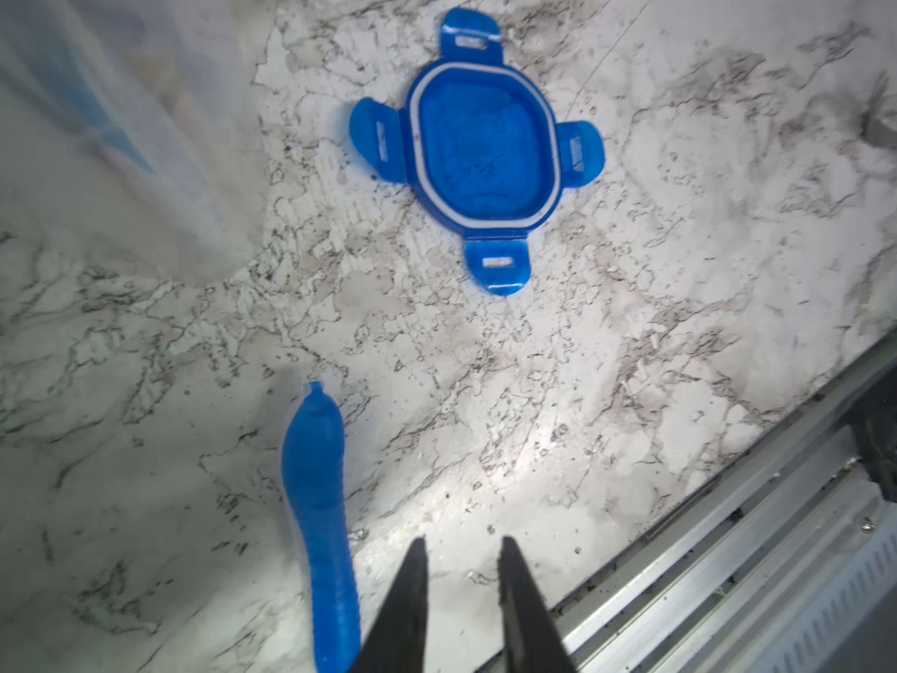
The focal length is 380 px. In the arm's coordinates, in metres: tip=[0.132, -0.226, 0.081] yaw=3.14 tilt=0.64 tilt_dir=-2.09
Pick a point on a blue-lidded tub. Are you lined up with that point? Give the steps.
Blue-lidded tub: at (485, 157)
Where the gripper would land if it went straight down: (455, 555)
Offset right in the image ≈ 0.040 m
Offset up in the image ≈ 0.138 m
Image right, in the arm's axes = (cos(yaw), sin(yaw)) = (cos(3.14), sin(3.14)) = (-1.000, 0.002)
Image up, in the arm's axes = (-sin(yaw), cos(yaw)) = (-0.002, -1.000)
Move = offset right × image right + offset up × image up = 0.040 × (-1.000, 0.002) + 0.138 × (-0.002, -1.000) = (-0.040, -0.138) m
Target = tip + move = (0.132, -0.226) + (-0.040, -0.138) = (0.092, -0.364) m
Length of the move = √((-0.040)² + (-0.138)²) = 0.144 m
Lined up (within 0.02 m)? 0.144 ≥ 0.02, so no
